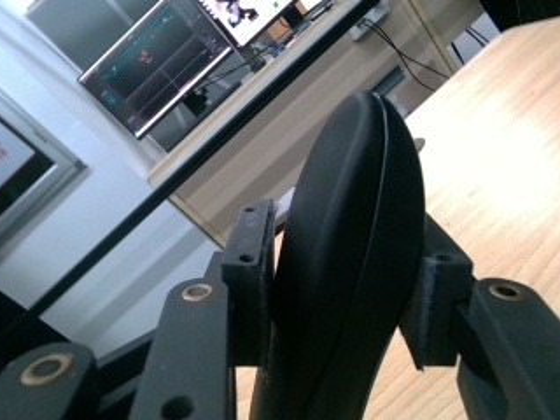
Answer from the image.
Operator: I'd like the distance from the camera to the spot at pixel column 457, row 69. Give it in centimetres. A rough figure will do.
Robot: Roughly 154 cm
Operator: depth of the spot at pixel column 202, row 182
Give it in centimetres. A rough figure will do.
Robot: Roughly 149 cm
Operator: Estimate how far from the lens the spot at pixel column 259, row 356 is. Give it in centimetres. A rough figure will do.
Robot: Roughly 8 cm
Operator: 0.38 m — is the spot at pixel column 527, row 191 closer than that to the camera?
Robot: Yes
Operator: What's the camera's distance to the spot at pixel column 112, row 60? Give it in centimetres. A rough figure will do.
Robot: Roughly 171 cm
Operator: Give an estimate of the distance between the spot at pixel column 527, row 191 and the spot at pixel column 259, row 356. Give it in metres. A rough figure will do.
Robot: Roughly 0.30 m
